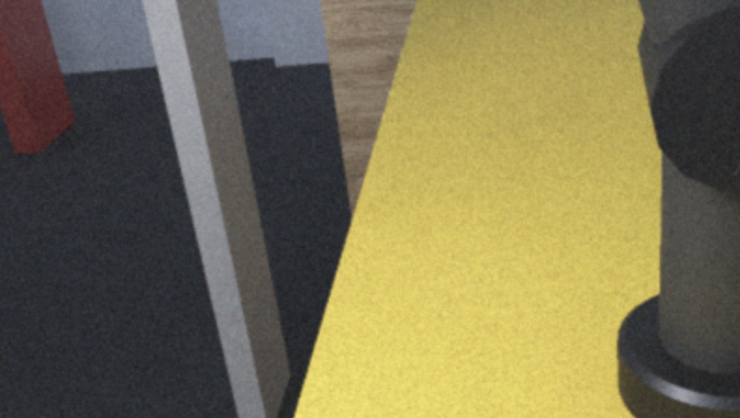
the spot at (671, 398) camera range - 39.7 centimetres
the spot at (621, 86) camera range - 83.8 centimetres
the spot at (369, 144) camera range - 158.5 centimetres
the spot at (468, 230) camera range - 62.2 centimetres
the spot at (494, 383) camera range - 47.1 centimetres
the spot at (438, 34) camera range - 107.2 centimetres
